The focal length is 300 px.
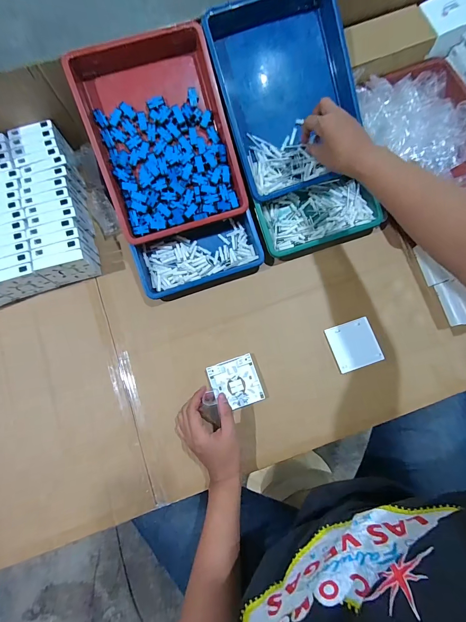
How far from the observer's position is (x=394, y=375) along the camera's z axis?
0.56 metres

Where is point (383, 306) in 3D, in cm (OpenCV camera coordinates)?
(29.2, -0.9, 57.7)

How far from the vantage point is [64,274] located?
1.839ft

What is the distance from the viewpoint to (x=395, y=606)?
0.718 feet

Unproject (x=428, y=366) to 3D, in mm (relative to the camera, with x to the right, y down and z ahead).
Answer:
(370, 105, 562)

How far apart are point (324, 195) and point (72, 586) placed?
5.350ft

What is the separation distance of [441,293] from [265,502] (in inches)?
20.61

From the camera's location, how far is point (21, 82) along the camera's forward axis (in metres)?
0.50

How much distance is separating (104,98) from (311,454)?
1281 millimetres

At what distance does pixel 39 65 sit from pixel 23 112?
0.308 ft

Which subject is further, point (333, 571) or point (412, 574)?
point (333, 571)

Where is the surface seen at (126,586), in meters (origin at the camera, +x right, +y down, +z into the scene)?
(-0.407, 1.049, 1.132)

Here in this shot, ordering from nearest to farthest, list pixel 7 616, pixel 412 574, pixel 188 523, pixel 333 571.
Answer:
pixel 412 574 < pixel 333 571 < pixel 188 523 < pixel 7 616

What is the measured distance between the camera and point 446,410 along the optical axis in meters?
0.55

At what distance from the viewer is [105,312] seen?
589mm

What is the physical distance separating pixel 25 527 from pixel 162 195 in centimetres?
63.1

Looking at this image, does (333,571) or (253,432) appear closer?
(333,571)

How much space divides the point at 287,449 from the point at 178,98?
0.69 m

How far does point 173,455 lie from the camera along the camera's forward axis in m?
0.53

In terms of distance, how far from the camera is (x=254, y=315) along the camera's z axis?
58.2 cm

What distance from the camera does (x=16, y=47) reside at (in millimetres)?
1551

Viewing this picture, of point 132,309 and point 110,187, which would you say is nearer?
point 110,187

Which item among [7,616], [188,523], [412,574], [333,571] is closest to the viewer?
[412,574]
